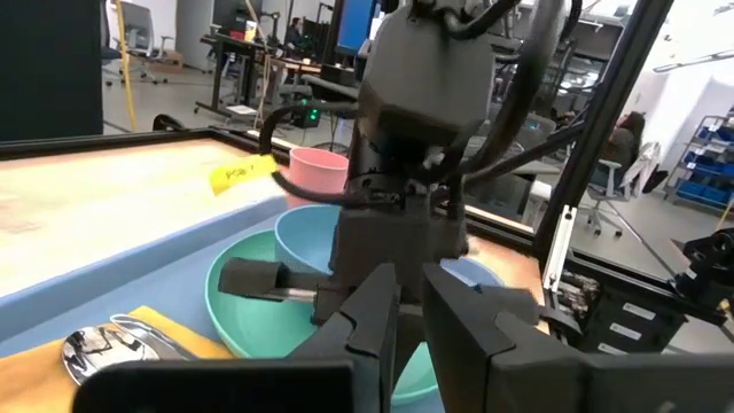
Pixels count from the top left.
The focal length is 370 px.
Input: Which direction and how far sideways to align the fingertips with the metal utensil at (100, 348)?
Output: 19.4 cm left
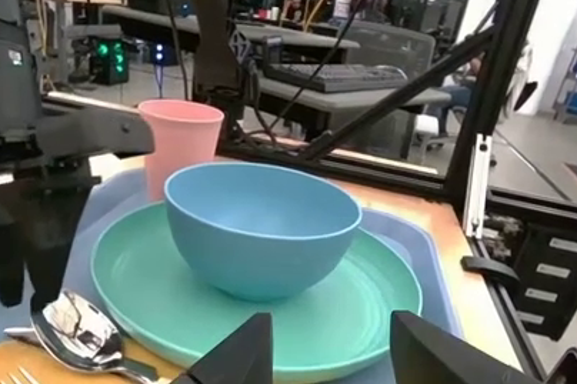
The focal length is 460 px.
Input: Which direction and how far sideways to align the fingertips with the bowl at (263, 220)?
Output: 3.1 cm left
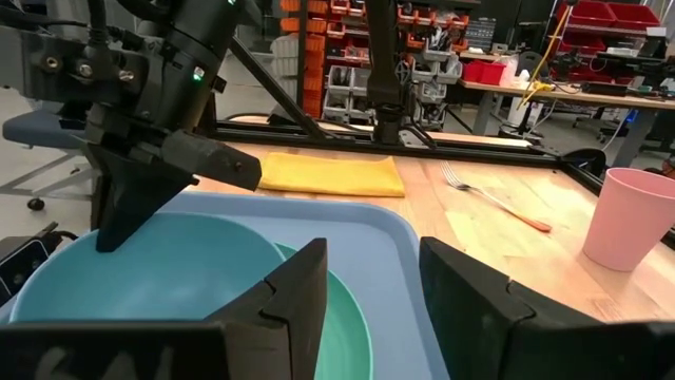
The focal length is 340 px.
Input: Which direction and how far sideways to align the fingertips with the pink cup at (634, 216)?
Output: 31.6 cm right
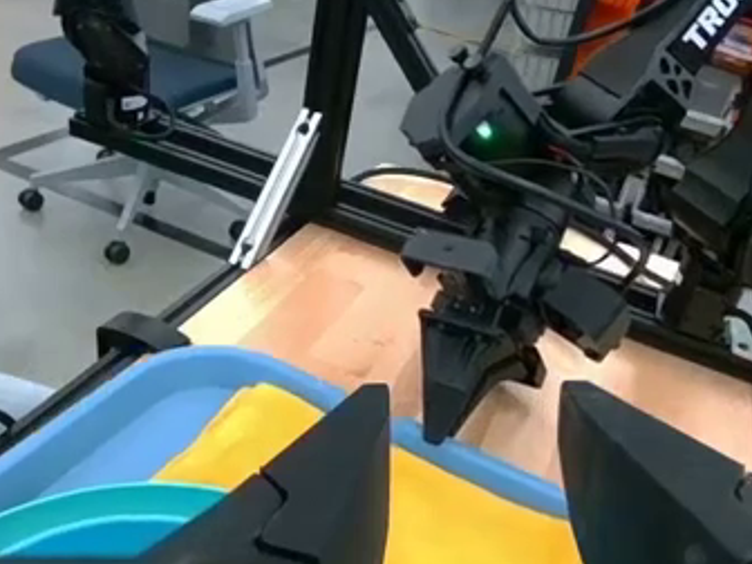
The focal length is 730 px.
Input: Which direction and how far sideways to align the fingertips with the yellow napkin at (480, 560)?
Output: 3.2 cm right
